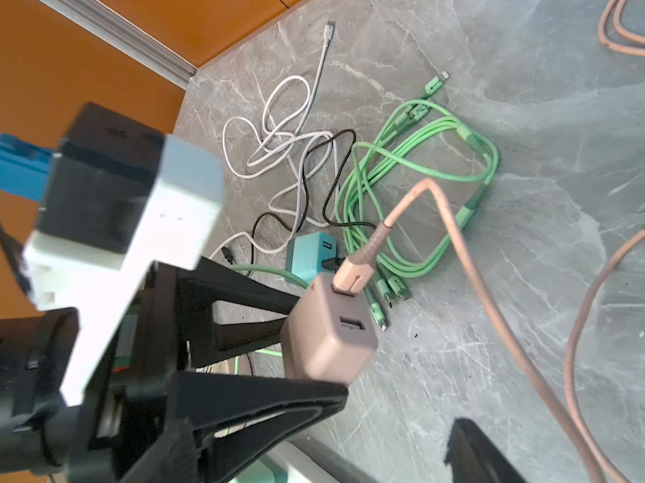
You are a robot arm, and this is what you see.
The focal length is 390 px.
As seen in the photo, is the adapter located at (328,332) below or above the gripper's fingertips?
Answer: above
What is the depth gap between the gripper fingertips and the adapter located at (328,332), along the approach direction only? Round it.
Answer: about 6 cm
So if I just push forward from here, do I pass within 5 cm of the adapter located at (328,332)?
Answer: yes
